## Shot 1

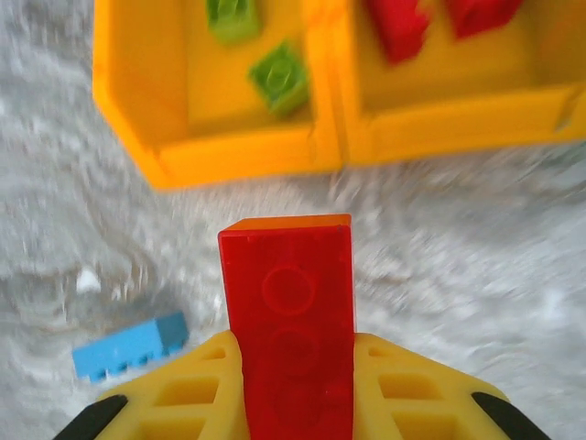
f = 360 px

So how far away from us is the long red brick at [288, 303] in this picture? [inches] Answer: 3.4 inches
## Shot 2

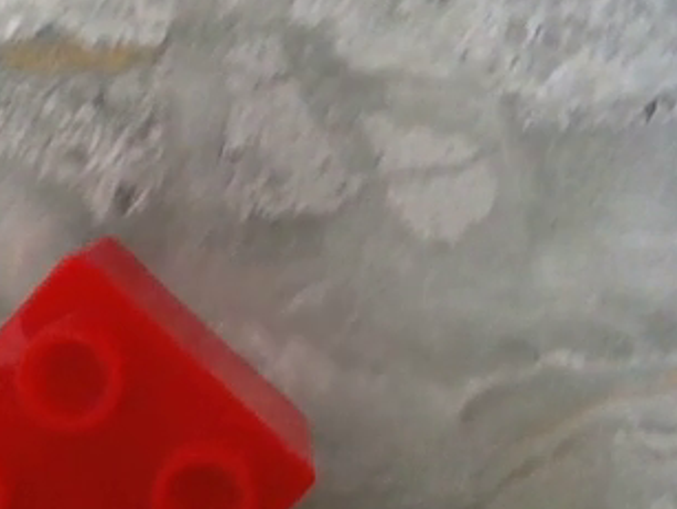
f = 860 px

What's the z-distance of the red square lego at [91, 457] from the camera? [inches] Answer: 3.1 inches
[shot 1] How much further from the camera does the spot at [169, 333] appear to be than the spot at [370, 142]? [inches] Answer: 1.5 inches
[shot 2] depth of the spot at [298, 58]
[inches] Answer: 3.7 inches
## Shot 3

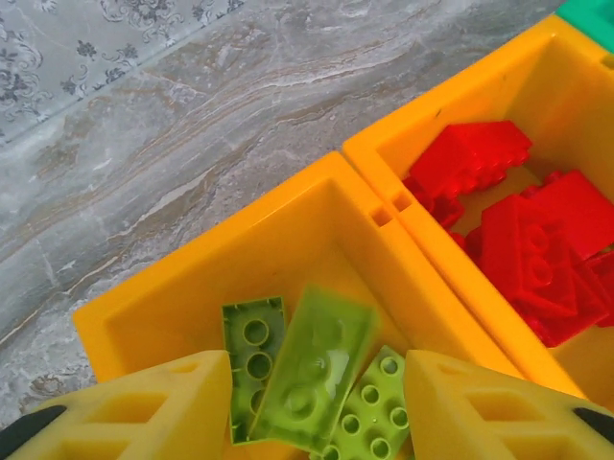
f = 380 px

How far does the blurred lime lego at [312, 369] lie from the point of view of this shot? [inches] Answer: 6.8 inches
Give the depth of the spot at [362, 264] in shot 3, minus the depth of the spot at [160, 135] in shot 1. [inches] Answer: -1.3 inches
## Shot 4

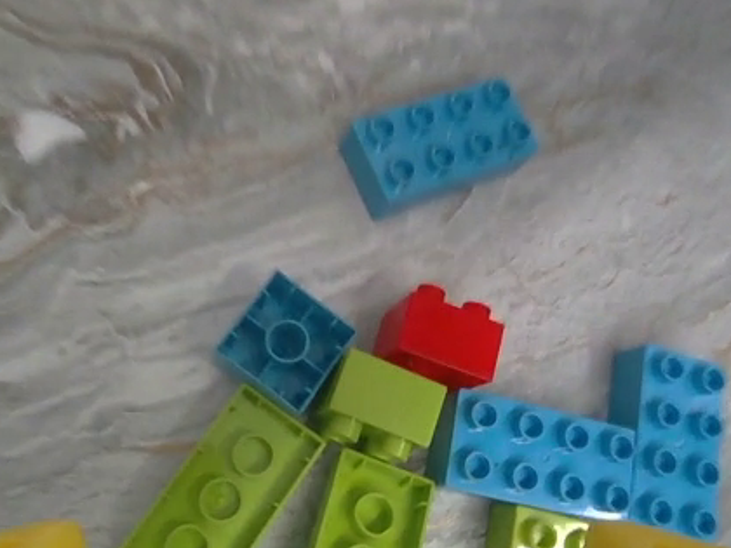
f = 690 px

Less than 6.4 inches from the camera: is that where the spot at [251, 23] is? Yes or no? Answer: no
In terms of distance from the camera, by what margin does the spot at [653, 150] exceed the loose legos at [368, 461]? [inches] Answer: 3.2 inches
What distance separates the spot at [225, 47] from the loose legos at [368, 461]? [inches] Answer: 6.1 inches
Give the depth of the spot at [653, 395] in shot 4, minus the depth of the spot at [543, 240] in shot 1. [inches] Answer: 1.4 inches
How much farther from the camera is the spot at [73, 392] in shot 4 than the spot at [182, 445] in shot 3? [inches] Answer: 5.5 inches
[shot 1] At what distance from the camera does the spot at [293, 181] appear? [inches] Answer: 9.2 inches
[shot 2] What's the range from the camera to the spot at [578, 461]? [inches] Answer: 4.1 inches
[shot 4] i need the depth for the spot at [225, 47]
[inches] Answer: 9.9 inches
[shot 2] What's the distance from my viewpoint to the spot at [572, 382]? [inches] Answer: 4.0 inches
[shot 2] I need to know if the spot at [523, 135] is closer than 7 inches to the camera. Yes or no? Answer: yes
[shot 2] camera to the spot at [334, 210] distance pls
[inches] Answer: 3.8 inches
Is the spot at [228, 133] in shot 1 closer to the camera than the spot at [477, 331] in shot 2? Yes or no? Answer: no
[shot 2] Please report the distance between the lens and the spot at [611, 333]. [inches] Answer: 4.0 inches
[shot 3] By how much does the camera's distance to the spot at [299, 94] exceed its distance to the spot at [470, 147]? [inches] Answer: 3.6 inches
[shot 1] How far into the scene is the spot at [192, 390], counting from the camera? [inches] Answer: 2.8 inches
